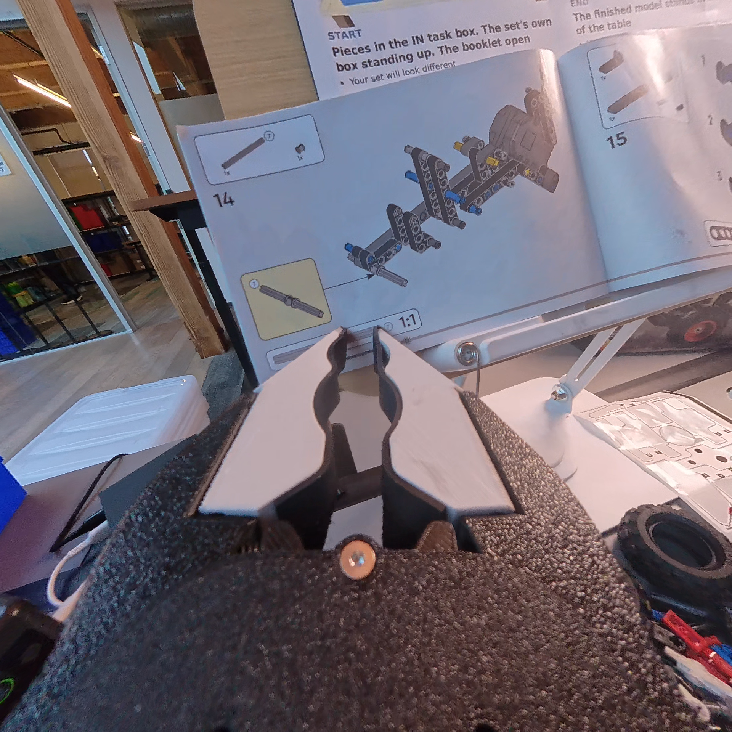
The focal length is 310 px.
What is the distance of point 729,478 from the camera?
0.232m

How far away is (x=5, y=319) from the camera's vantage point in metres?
3.349

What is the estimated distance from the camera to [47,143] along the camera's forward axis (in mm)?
4076

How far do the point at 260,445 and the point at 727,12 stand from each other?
0.331 meters

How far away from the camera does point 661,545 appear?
0.202 m

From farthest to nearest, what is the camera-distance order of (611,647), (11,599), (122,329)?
(122,329)
(11,599)
(611,647)

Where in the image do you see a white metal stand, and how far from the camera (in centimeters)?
(562, 400), 31.9 centimeters

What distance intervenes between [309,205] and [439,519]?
0.137m

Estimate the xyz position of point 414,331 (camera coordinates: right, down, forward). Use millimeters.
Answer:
(24, -17, 149)

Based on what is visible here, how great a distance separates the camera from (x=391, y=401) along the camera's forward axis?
4.11 inches

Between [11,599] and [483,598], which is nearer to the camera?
[483,598]

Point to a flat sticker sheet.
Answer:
[665,439]

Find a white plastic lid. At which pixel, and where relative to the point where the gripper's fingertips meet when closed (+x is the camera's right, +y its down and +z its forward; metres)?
[111,419], offset (-0.795, 0.183, 0.806)

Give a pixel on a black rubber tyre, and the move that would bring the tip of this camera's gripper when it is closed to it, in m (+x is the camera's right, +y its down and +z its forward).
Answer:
(681, 550), offset (0.203, 0.134, 0.045)

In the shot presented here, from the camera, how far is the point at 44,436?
930 millimetres

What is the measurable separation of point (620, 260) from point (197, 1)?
23.2 centimetres

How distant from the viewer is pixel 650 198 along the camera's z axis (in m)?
0.156

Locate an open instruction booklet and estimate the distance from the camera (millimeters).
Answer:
[396,222], 145 millimeters

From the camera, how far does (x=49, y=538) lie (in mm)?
302

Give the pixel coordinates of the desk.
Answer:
(507, 358)

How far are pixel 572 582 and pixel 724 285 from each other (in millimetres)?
207

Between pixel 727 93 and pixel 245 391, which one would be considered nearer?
pixel 727 93

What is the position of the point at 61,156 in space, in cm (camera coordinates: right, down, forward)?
(-414.9, -284.7, 418.1)
